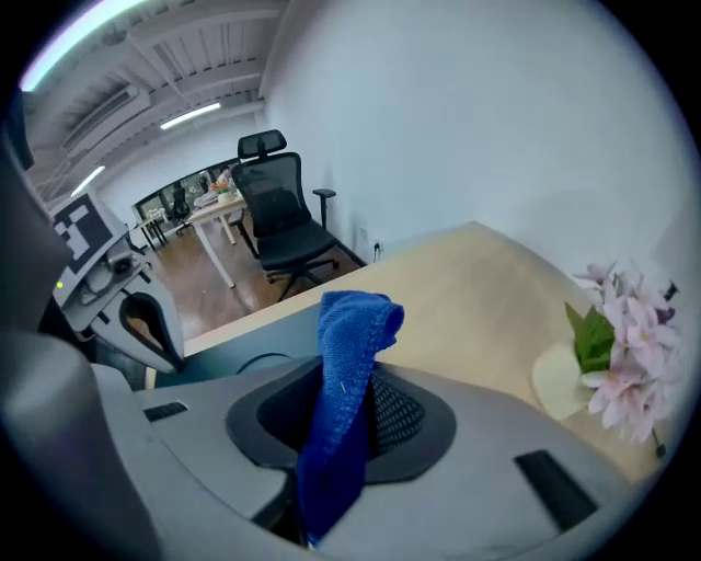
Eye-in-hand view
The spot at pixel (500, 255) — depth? Approx. 34.0 centimeters.
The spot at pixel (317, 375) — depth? Approx. 9.1 centimeters.
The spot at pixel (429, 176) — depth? Approx. 59.4 centimeters.
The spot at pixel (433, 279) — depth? Approx. 29.6 centimeters.
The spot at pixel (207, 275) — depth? Approx. 158.1 centimeters.
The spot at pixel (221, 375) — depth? Approx. 12.5 centimeters.
